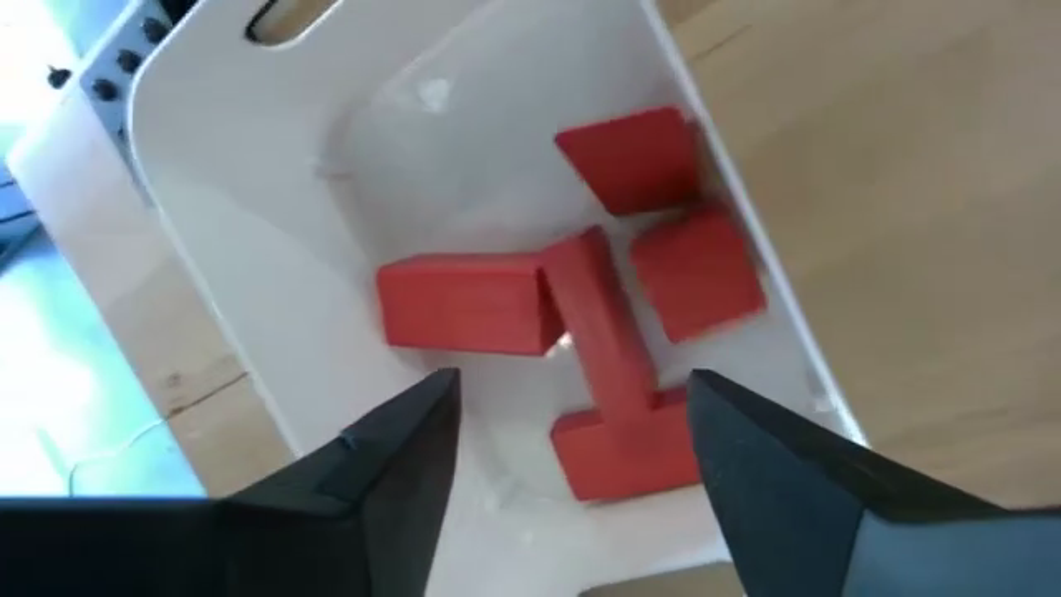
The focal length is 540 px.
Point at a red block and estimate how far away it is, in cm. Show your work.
Position in the image: (632, 155)
Opposite edges: (583, 177), (697, 150)
Size in pixels = √((697 - 583)² + (177 - 150)²) = 117 px
Actual size ≈ 3.2 cm
Depth = focal length · actual size / size in pixels = 540 · 3.2 / 117 = 14.8 cm
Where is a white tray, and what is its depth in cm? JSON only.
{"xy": [343, 148], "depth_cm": 21.4}
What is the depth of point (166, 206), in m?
0.152
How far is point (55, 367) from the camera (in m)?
1.718
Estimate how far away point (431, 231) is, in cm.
21.3
